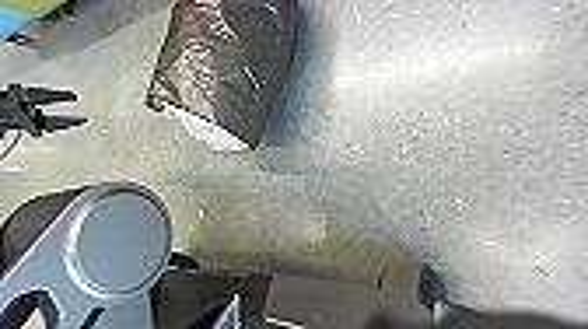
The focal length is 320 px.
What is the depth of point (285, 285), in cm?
43.2
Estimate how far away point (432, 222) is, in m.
0.509
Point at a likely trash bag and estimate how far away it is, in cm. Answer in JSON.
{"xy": [229, 50], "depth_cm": 52.3}
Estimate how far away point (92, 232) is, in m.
0.338
